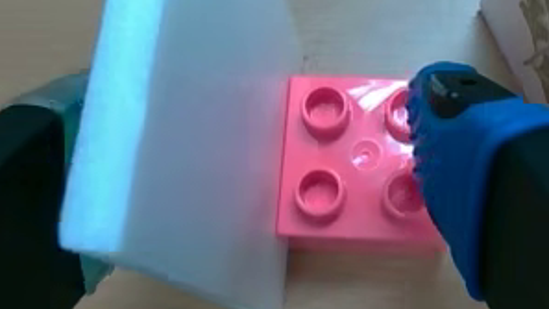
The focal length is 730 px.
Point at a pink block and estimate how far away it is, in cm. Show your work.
Pixel: (348, 185)
Endpoints: (360, 249), (363, 79)
Size in the image = √((363 - 360)² + (249 - 79)²) = 170 px
Actual size ≈ 3.5 cm
Depth = focal length · actual size / size in the image = 730 · 3.5 / 170 = 15.0 cm
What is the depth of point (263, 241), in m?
0.108
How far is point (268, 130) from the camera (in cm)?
10.6
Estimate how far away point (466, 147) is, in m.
0.085
